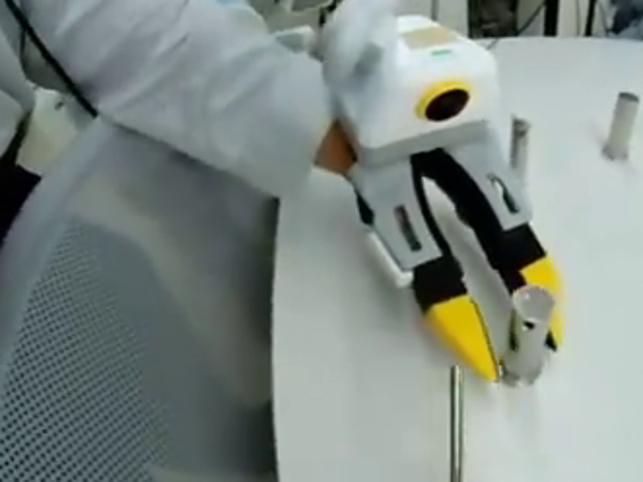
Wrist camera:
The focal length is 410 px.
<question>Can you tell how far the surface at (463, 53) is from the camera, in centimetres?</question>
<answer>The camera sees the surface at (463, 53) at a depth of 15.9 centimetres.</answer>
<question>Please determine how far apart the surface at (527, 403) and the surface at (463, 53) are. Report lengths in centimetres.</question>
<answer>The direct distance between the surface at (527, 403) and the surface at (463, 53) works out to 17.8 centimetres.</answer>
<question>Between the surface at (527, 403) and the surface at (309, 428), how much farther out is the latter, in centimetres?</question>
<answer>Measured from the camera, the surface at (309, 428) sits behind the surface at (527, 403) by 2.9 centimetres.</answer>
